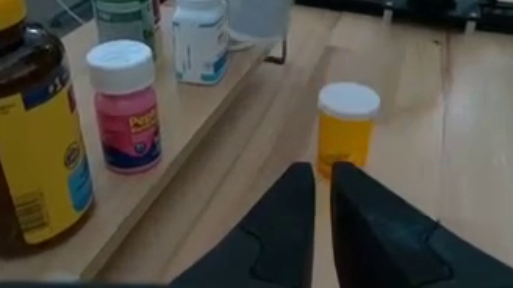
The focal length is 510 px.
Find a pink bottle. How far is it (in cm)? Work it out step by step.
Location: (125, 108)
Edge pixels: (117, 39), (135, 171)
Span in the image = √((135 − 117)² + (171 − 39)²) = 133 px
Physical span ≈ 8.4 cm
Distance = focal length × physical span / span in the image = 510 × 8.4 / 133 = 32.2 cm
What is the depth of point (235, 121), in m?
0.468
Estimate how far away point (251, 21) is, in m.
0.272
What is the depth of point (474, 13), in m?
0.660
